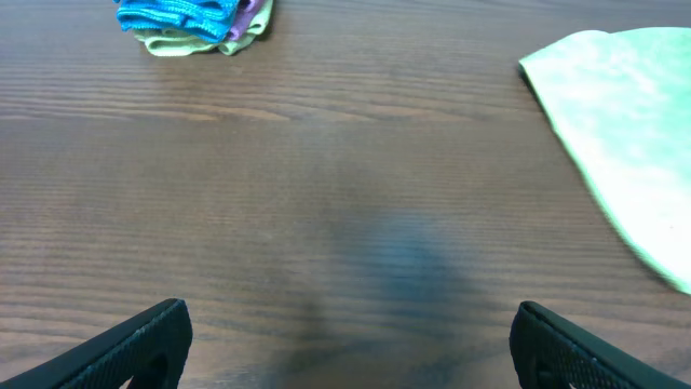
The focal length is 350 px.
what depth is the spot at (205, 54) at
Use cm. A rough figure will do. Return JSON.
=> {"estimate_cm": 36}
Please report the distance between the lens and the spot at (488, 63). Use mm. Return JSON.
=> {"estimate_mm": 360}
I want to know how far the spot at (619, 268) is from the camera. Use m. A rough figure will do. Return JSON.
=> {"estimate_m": 0.23}
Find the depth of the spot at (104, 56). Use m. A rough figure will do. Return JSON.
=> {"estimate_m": 0.35}
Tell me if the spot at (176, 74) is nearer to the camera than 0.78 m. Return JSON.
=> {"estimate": true}
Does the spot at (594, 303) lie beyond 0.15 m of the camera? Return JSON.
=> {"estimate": true}
